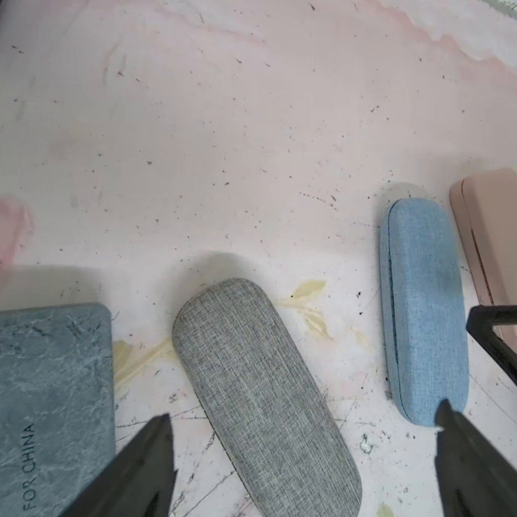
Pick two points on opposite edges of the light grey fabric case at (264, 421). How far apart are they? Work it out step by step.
Real size ~ 6.1 cm
Edges: (222, 445), (320, 392)
Size in the image = sqrt((320 - 222)**2 + (445 - 392)**2) = 111 px
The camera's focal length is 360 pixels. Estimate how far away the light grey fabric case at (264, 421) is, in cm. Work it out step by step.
Depth = focal length * real size / size in the image = 360 * 6.1 / 111 = 19.8 cm
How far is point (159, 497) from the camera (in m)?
0.087
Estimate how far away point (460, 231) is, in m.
0.342
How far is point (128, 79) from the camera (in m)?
0.241
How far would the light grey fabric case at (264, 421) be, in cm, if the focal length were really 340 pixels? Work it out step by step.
Depth = focal length * real size / size in the image = 340 * 6.1 / 111 = 18.7 cm
